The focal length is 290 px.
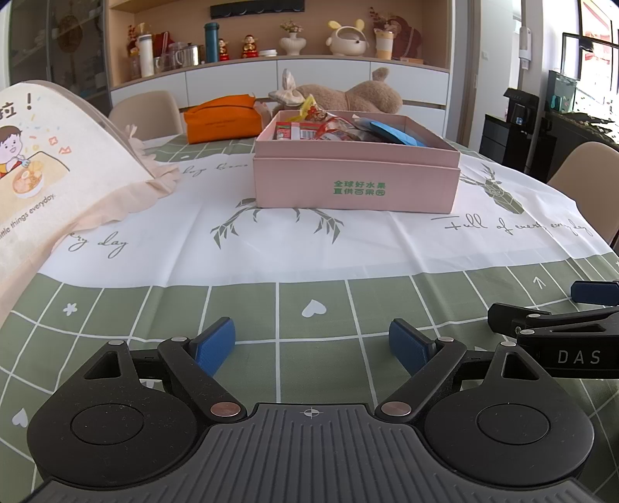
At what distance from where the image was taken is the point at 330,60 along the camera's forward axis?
106.4 centimetres

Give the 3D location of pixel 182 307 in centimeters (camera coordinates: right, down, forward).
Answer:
(-8.3, 3.5, 17.3)

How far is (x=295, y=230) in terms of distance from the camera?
0.25m

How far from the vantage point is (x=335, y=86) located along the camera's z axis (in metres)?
1.14

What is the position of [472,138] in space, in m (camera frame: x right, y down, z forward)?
(1.781, -1.271, 2.622)

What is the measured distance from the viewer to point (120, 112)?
3.282 feet

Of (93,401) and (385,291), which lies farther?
(385,291)

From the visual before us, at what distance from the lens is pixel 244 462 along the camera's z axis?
43 millimetres

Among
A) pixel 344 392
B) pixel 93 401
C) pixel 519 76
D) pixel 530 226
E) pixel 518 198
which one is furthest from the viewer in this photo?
pixel 519 76

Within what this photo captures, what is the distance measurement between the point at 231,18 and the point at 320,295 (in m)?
1.59

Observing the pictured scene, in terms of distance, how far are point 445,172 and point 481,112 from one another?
314.2cm

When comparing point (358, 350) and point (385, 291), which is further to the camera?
point (385, 291)

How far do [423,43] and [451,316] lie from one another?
5.517 feet

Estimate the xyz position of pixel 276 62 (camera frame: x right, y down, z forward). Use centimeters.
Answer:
(-14.6, -83.4, 105.6)

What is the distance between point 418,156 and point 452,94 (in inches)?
122.00

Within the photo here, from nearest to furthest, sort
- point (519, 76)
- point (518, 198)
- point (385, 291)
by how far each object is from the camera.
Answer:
point (385, 291) → point (518, 198) → point (519, 76)

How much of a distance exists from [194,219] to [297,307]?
152mm

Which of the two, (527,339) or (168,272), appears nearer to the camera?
(527,339)

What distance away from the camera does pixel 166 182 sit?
1.047ft

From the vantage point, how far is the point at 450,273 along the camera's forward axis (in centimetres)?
19.9

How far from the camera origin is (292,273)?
201 mm

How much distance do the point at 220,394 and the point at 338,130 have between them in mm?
302

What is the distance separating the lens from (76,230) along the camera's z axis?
0.747 ft
